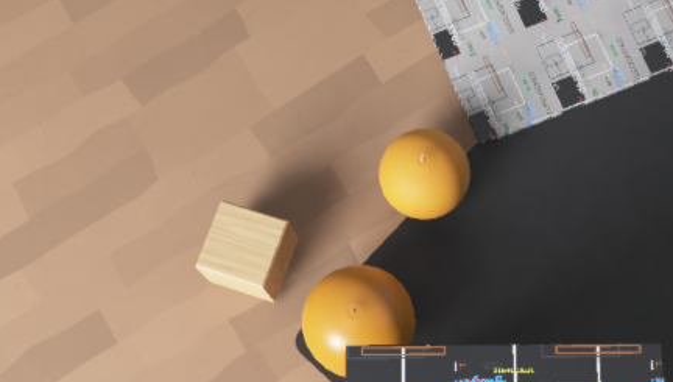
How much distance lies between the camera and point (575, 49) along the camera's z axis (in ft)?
2.66

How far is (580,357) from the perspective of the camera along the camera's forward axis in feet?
1.77

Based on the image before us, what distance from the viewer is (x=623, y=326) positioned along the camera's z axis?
759 millimetres

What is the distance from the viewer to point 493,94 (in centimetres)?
80.7

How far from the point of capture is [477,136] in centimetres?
80.8

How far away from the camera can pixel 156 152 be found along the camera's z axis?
836mm

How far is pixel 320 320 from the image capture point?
721 mm
